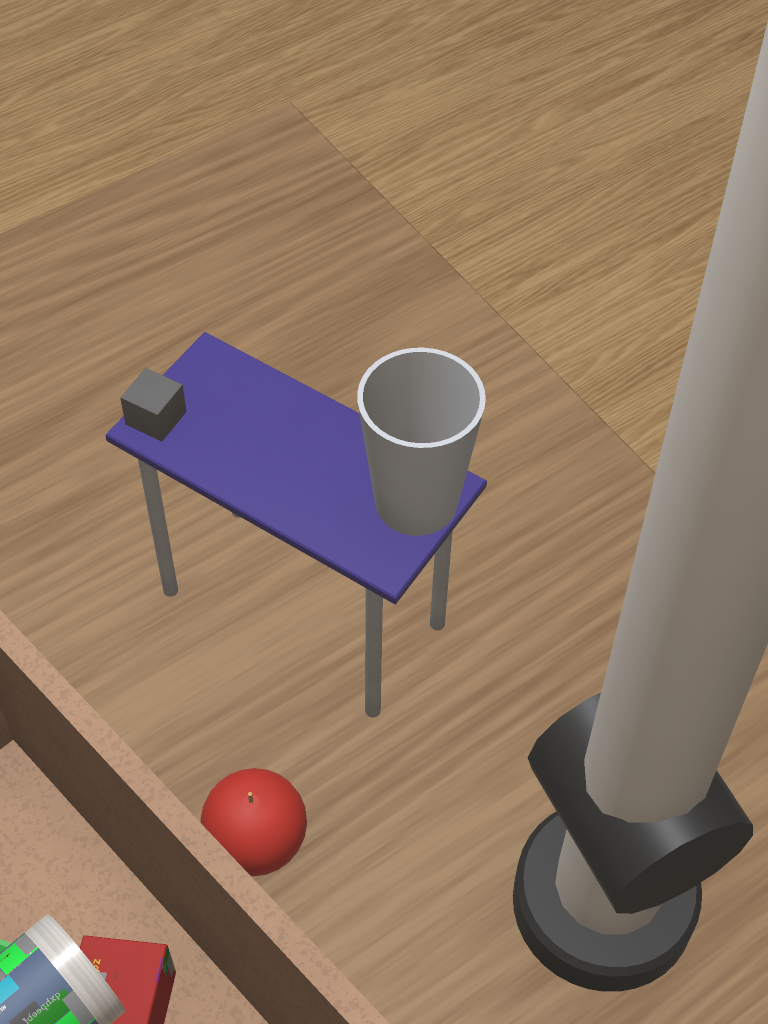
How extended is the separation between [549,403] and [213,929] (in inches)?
19.25

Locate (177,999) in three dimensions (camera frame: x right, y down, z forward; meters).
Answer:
(-0.120, 0.284, 0.934)

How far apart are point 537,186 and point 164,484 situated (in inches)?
58.75

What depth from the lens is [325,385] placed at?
1201mm

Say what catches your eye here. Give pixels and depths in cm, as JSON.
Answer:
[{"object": "cup", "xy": [419, 413], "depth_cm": 90.6}]

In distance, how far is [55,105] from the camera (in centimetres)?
259.5

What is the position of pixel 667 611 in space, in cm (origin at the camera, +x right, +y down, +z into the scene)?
(11.4, 4.0, 64.6)

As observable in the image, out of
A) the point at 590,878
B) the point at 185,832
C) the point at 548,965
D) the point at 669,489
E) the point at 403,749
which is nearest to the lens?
the point at 669,489

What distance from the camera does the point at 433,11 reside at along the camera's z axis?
274.0 cm

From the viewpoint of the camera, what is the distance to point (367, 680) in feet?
3.299

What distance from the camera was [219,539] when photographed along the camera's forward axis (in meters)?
1.121

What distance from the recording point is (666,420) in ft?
7.349

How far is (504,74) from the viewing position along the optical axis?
2.650 meters

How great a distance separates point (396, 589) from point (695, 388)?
373mm

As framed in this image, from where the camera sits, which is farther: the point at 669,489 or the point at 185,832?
the point at 185,832

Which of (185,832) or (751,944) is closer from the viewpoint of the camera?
(185,832)

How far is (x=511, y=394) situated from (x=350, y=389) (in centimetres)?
12.0

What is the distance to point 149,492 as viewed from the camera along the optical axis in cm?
99.4
